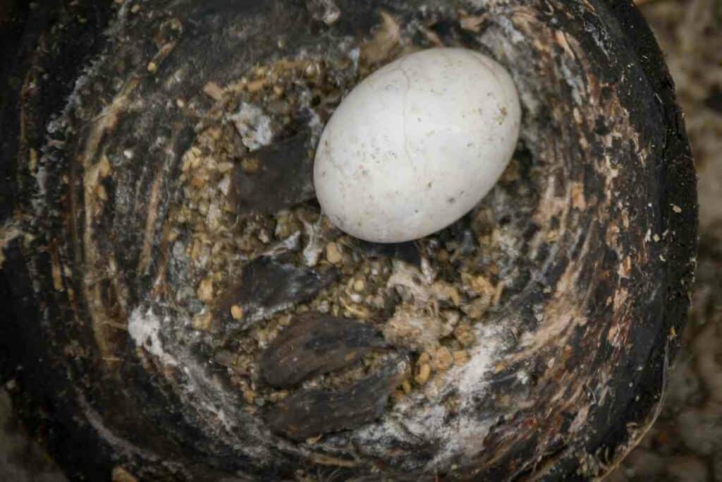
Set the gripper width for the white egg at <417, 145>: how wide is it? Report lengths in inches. 1.1
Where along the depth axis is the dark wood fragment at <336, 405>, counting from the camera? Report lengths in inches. 8.5
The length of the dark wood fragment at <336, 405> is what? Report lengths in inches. 1.1
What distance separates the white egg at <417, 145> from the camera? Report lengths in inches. 7.5
